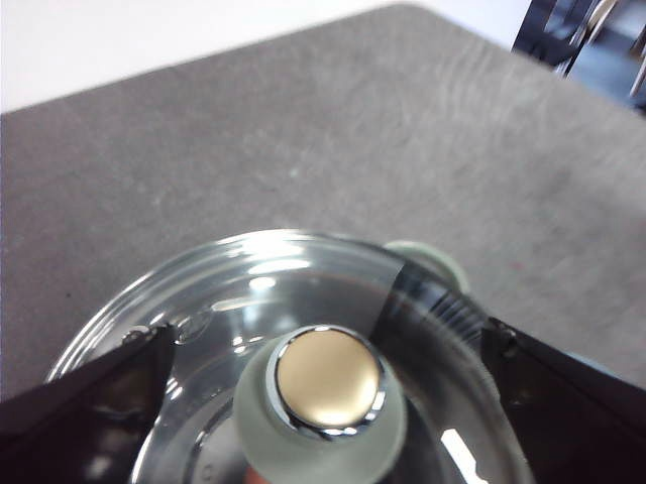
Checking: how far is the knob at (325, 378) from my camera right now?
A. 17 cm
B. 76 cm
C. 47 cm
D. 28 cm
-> A. 17 cm
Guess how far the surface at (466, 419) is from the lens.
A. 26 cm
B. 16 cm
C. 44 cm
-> A. 26 cm
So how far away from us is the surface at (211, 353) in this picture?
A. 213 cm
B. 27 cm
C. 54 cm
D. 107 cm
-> B. 27 cm
